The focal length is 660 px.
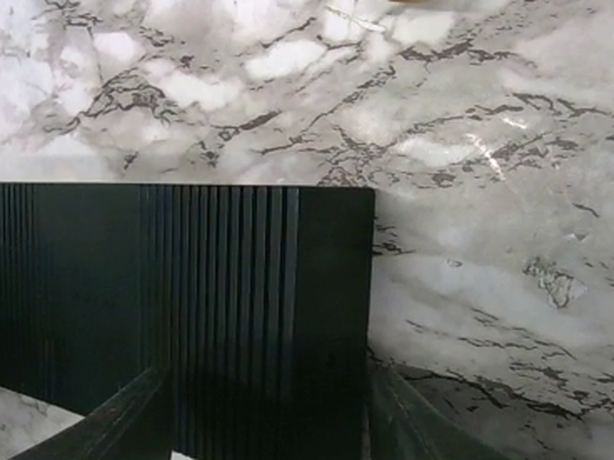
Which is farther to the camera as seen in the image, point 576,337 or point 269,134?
point 269,134

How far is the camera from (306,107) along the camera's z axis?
164 millimetres

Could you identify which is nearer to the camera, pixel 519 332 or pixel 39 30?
pixel 519 332

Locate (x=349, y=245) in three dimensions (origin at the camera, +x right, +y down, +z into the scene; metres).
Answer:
(0.009, 0.004, 0.144)

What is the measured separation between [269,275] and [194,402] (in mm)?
39

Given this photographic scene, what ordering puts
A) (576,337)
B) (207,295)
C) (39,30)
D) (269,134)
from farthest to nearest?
(39,30) → (269,134) → (207,295) → (576,337)

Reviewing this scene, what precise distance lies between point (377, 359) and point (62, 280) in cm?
9.1

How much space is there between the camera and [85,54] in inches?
8.49

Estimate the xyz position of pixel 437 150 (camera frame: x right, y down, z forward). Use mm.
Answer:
(28, -17, 143)

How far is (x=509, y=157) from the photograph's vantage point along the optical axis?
0.13 m

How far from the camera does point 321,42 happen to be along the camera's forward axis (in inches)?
6.34

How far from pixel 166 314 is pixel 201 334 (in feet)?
0.04

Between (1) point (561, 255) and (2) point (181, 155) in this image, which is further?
(2) point (181, 155)

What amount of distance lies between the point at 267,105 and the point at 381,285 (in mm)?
56

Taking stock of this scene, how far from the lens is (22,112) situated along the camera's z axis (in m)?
0.24

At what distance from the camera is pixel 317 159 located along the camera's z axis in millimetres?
162

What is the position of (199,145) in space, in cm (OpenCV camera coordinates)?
(-3.0, -2.3, 18.5)

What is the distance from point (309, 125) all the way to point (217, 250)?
1.59 inches

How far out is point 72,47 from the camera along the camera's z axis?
0.22 metres

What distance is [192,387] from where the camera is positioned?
0.493 ft

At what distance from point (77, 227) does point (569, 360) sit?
12.6 centimetres

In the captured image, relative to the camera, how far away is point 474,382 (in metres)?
0.14

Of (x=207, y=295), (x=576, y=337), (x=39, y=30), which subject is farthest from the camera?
(x=39, y=30)
